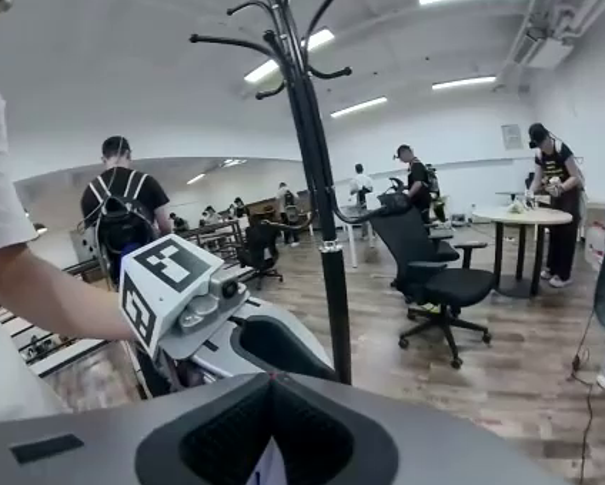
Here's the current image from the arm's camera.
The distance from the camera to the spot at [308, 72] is 404 millimetres.
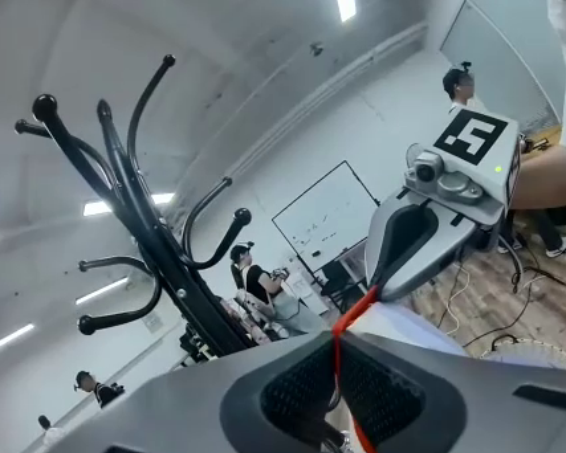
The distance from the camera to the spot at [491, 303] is 939 millimetres.
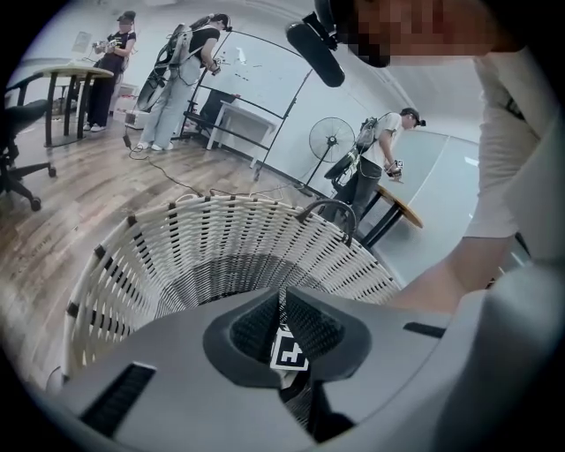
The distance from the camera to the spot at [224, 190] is 1025 millimetres.
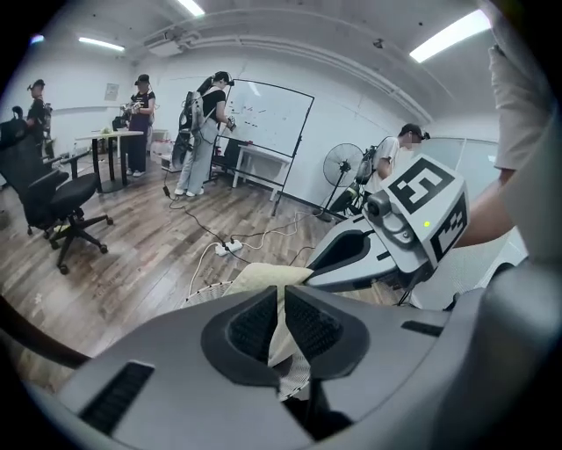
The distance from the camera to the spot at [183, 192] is 1573 millimetres.
